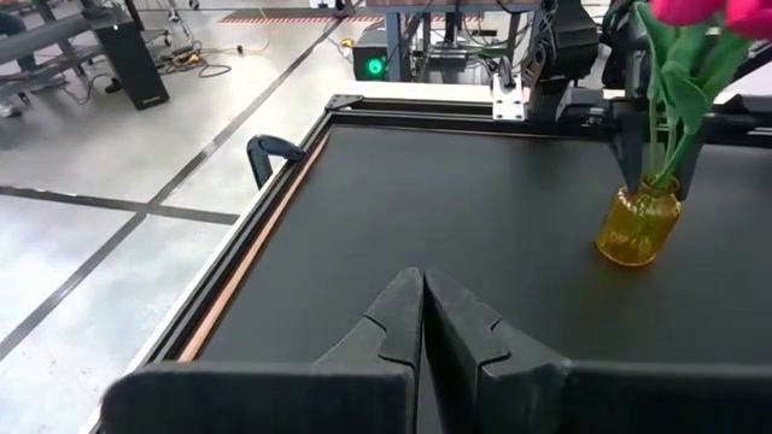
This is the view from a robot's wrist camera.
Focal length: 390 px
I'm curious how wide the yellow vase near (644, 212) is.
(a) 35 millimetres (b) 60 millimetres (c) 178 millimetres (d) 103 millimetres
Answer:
b
